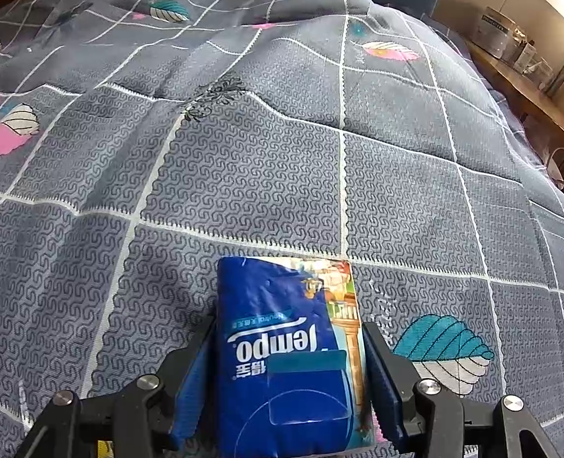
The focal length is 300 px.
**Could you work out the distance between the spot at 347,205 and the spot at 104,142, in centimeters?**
That's roughly 15.4 centimeters.

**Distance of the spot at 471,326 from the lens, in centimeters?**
It's 14.0 centimeters away.

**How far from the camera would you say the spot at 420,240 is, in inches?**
Around 6.5 inches.

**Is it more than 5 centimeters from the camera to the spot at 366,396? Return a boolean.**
true

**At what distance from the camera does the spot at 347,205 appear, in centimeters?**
Somewhere near 16.9 centimeters.

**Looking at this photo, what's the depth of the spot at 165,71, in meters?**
0.207 meters from the camera.

